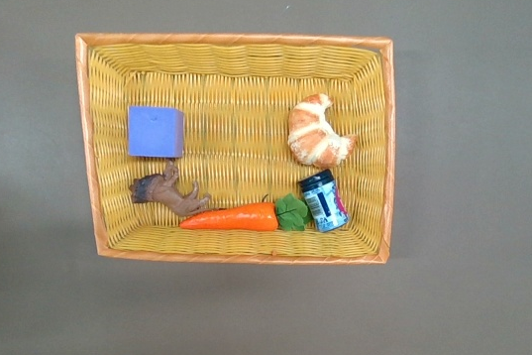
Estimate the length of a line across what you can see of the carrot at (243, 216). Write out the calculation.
Actual span: about 12.0 cm
Edge pixels: (192, 216), (275, 216)
Span in the image = 275 - 192 = 83 px
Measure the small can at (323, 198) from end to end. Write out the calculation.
Actual span: about 7.7 cm
Edge pixels: (314, 175), (335, 228)
Span in the image = sqrt((335 - 314)^2 + (228 - 175)^2) = 57 px
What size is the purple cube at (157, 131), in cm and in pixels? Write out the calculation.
Actual span: about 6.6 cm
Edge pixels: (129, 130), (182, 133)
Span in the image = sqrt((182 - 129)^2 + (133 - 130)^2) = 53 px
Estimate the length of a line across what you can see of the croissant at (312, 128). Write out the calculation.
Actual span: about 9.5 cm
Edge pixels: (297, 105), (337, 164)
Span in the image = sqrt((337 - 297)^2 + (164 - 105)^2) = 71 px
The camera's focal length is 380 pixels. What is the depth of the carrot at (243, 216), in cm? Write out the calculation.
Depth = focal length * actual span / span in the image = 380 * 12.0 / 83 = 54.9 cm
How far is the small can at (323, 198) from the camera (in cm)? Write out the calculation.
Depth = focal length * actual span / span in the image = 380 * 7.7 / 57 = 51.3 cm
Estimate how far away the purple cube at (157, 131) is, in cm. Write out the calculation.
Depth = focal length * actual span / span in the image = 380 * 6.6 / 53 = 47.3 cm
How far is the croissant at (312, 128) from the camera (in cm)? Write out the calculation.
Depth = focal length * actual span / span in the image = 380 * 9.5 / 71 = 50.8 cm
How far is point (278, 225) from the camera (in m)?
0.54
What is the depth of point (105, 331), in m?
0.60
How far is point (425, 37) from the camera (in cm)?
52.2
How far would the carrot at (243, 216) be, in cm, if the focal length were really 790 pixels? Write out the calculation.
Depth = focal length * actual span / span in the image = 790 * 12.0 / 83 = 114.2 cm
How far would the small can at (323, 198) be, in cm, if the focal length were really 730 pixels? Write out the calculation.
Depth = focal length * actual span / span in the image = 730 * 7.7 / 57 = 98.6 cm
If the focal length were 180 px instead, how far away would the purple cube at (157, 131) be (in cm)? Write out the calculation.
Depth = focal length * actual span / span in the image = 180 * 6.6 / 53 = 22.4 cm
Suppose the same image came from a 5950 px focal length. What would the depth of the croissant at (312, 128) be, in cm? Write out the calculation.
Depth = focal length * actual span / span in the image = 5950 * 9.5 / 71 = 796.1 cm
